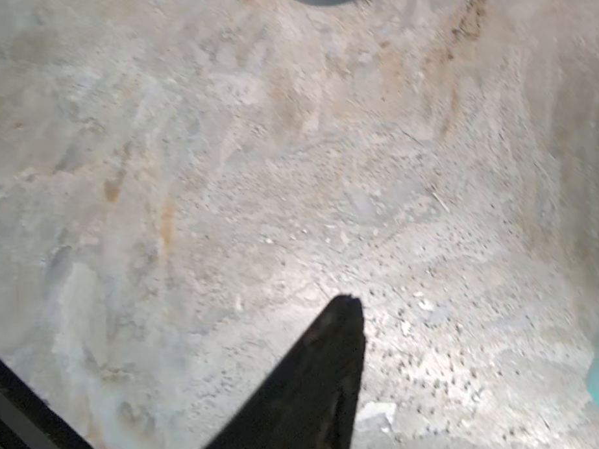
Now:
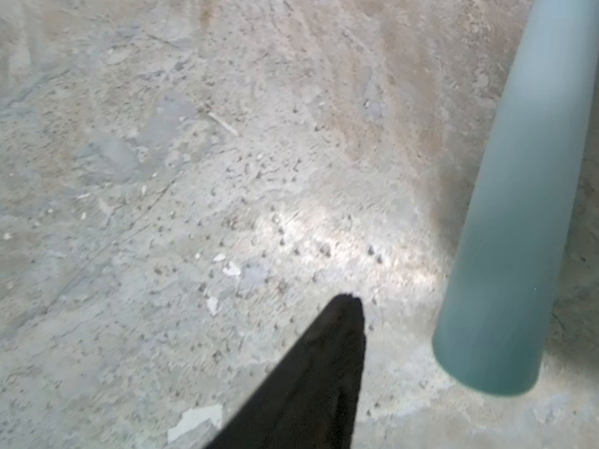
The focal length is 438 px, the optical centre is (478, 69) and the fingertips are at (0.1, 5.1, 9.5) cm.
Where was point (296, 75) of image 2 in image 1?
[498, 183]
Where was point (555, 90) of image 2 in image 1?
out of view
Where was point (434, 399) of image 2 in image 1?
[555, 438]
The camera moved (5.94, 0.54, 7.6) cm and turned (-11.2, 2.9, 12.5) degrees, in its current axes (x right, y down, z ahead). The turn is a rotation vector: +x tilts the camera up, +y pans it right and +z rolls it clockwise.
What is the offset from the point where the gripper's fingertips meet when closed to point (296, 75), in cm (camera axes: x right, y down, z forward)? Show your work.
Same point in image 1: (498, 183)
Lens distortion: small
Without the rotation = (498, 183) rotated by (11.2, -2.9, -12.5) degrees = (490, 91)
Shift in x = 490 - 296 = 194 px
Pixels from centre = 490 - 478 = 12 px
Depth = (focal length * move right - pixels from centre * move ahead) / shift = (438 * 5.94 - 12 * 7.6) / 194 = (2601.72 - 91.2) / 194 = 2510.52 / 194 = 12.9 cm
Right of the camera = (x - centre x) * depth / focal length = (296 - 478) * 12.9 / 438 = -5.4 cm
Down from the camera = (y - centre y) * depth / focal length = (75 - 69) * 12.9 / 438 = 0.2 cm
From the fingertips = (right, down, depth) - fingertips = (-5.4, 0.2, 12.9) - (0.1, 5.1, 9.5) = (-5.5, -4.9, 3.4) cm
If I closed now, would that point be between the fingertips? no
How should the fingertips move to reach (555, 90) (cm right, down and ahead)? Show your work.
Same point in image 1: out of view, so can't triangulate
Depth by eye ~ 9.9 cm
Right of the camera = (x - centre x) * depth / focal length = (555 - 478) * 9.9 / 438 = 1.7 cm
Down from the camera = (y - centre y) * depth / focal length = (90 - 69) * 9.9 / 438 = 0.5 cm
From the fingertips = (right, down, depth) - fingertips = (1.7, 0.5, 9.9) - (0.1, 5.1, 9.5) = (1.6, -4.6, 0.4) cm
If I closed now, would that point be between the fingertips? no
